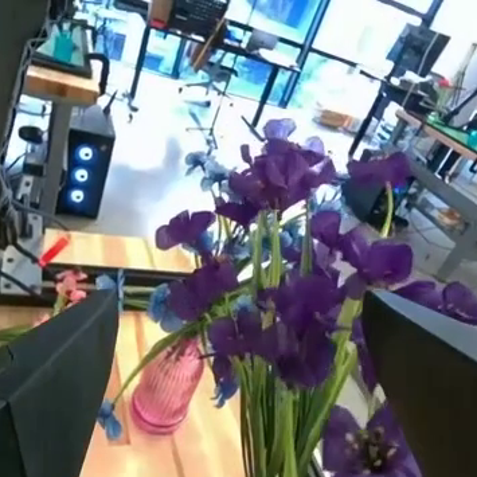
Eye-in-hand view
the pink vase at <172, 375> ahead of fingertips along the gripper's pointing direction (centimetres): 27.1
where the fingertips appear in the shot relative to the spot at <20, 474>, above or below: above
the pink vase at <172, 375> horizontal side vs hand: left
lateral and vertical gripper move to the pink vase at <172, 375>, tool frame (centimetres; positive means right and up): (-4.9, -23.3)
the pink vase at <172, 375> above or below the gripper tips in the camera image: below
